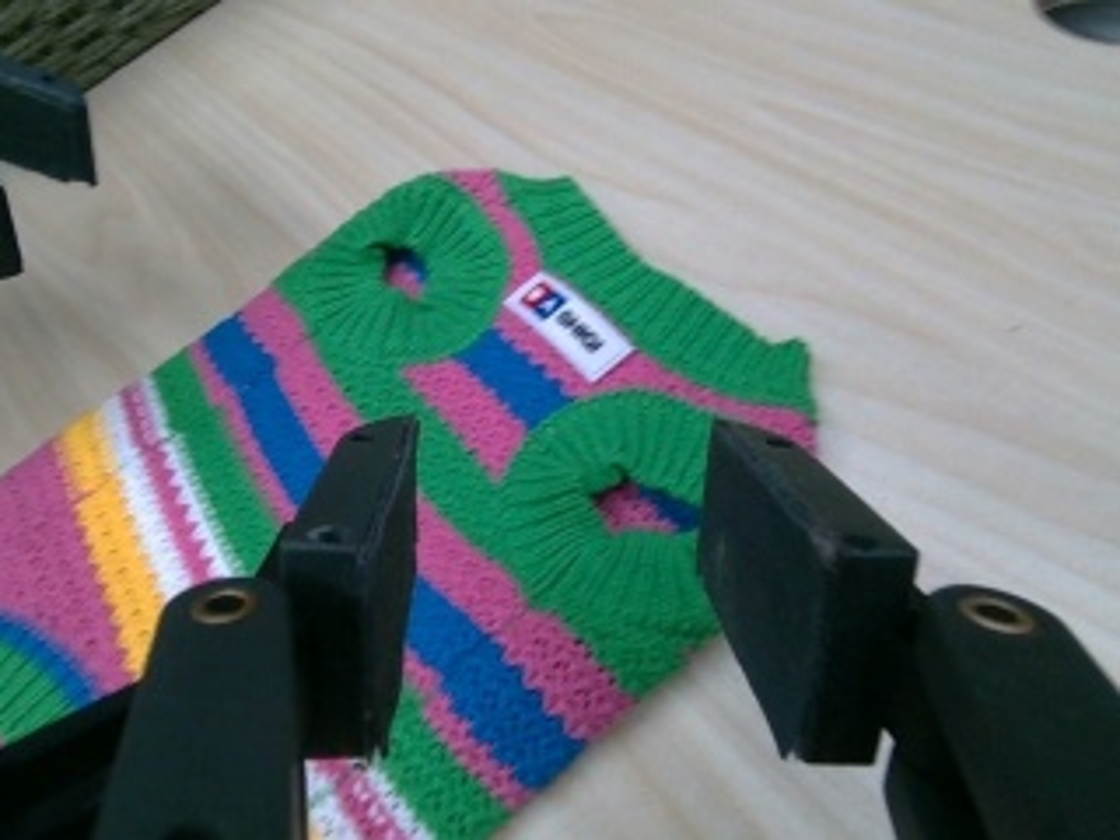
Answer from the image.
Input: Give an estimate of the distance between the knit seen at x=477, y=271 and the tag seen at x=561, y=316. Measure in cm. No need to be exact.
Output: approximately 3 cm
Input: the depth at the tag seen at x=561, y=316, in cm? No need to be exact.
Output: approximately 20 cm
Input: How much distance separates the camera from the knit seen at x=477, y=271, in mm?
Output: approximately 219 mm
